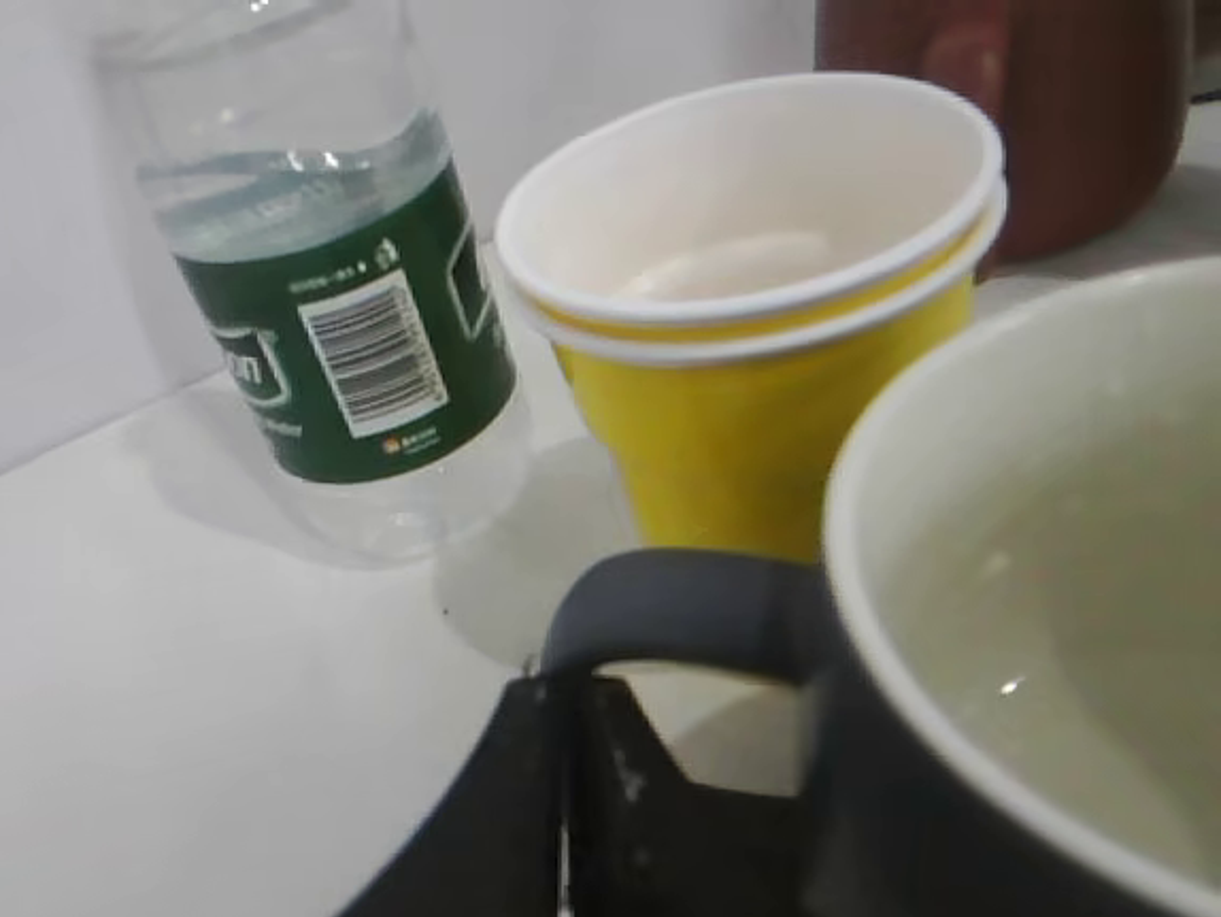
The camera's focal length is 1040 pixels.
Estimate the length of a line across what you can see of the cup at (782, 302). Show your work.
True size ~ 6.2 cm
Edge pixels: (583, 410), (1000, 184)
Apparent size = sqrt((1000 - 583)**2 + (410 - 184)**2) = 474 px
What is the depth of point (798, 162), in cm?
17.6
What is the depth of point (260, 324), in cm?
19.2
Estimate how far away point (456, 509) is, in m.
0.226
